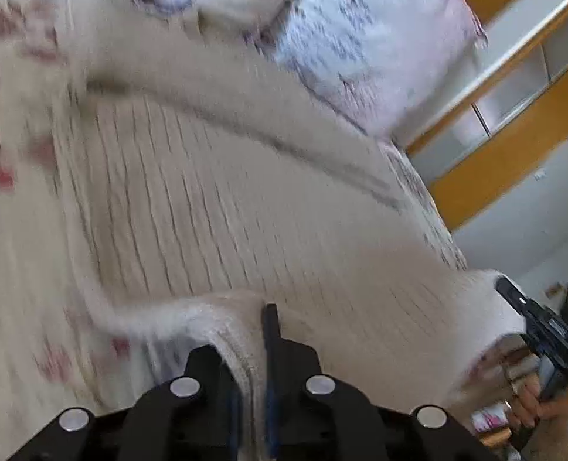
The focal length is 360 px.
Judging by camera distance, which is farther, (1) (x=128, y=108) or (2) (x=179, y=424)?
(1) (x=128, y=108)

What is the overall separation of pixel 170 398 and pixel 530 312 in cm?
37.8

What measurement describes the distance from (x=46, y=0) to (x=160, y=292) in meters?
0.288

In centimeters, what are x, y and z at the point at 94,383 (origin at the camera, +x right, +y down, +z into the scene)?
(-6.8, 5.7, 11.1)

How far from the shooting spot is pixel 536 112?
1.472m

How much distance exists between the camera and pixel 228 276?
190mm

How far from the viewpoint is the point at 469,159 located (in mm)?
1745

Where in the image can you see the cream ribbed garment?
(196, 209)

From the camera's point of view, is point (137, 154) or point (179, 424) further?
point (137, 154)

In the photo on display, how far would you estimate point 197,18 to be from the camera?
1.170 feet

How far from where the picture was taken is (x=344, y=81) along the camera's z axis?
0.566m

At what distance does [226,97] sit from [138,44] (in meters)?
0.098

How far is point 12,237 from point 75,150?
63 mm

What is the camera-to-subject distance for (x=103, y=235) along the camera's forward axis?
14.5cm

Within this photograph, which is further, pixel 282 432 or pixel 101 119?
pixel 101 119

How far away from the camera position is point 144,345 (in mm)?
133

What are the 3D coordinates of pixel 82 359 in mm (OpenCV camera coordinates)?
(-74, 48, 113)

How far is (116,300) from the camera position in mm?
132
